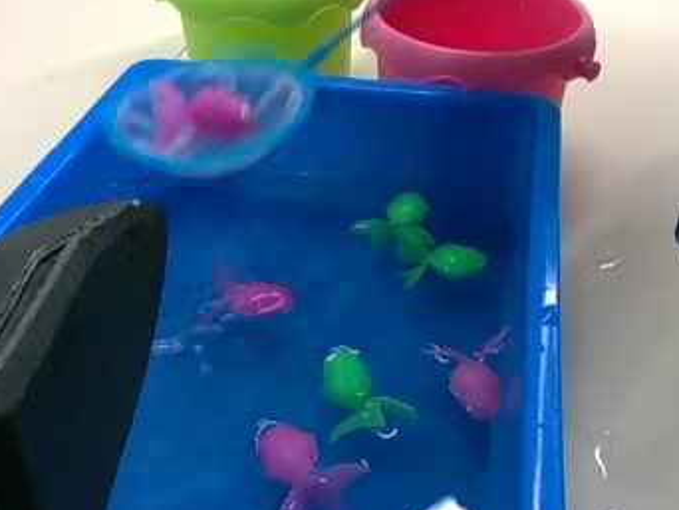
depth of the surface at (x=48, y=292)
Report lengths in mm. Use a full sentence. From the lens, the surface at (x=48, y=292) is about 70 mm away.
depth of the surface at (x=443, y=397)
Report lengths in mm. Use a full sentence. From the lens, the surface at (x=443, y=397) is about 284 mm away.
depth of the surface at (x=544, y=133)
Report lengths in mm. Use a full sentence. From the lens, the surface at (x=544, y=133) is about 306 mm away.
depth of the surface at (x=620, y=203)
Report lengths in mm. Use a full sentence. From the lens, the surface at (x=620, y=203) is about 378 mm away.
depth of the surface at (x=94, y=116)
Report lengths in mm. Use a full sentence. From the lens, the surface at (x=94, y=116) is about 341 mm away.
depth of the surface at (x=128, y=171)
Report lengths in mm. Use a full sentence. From the lens, the surface at (x=128, y=171) is about 351 mm away.
